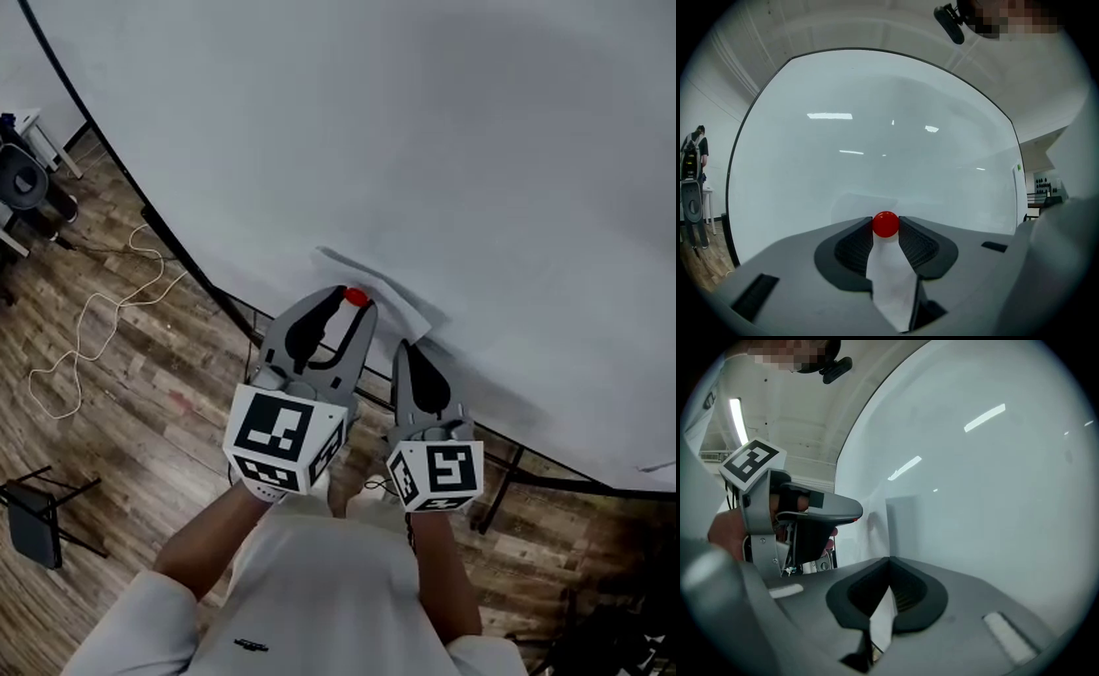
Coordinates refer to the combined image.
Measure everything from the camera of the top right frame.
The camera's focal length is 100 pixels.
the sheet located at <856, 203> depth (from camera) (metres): 0.127
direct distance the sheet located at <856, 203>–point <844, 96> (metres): 0.187
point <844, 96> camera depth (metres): 0.150
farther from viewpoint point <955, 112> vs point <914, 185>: point <955, 112>
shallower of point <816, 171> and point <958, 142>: point <816, 171>
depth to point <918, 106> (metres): 0.172
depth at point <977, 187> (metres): 0.170
